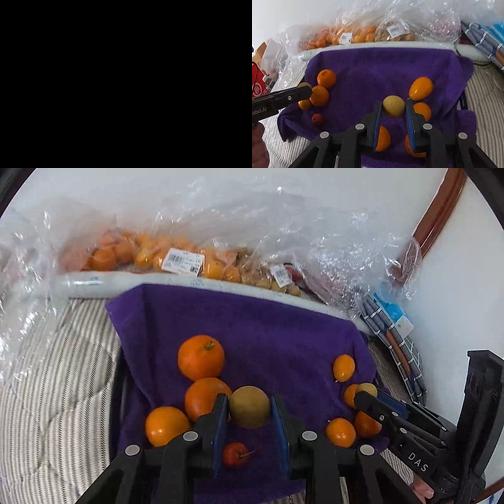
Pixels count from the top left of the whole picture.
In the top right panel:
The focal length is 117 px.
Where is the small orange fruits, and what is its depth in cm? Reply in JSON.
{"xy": [421, 88], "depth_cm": 16.8}
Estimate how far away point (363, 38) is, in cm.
30.5
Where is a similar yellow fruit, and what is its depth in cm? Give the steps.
Position in the image: (393, 107)
Opposite edges: (394, 95), (394, 118)
Size in pixels = 118 − 95 = 23 px
True size ≈ 2.3 cm
Distance = focal length × true size / size in pixels = 117 × 2.3 / 23 = 11.7 cm
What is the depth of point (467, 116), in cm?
12.2
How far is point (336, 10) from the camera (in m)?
0.346
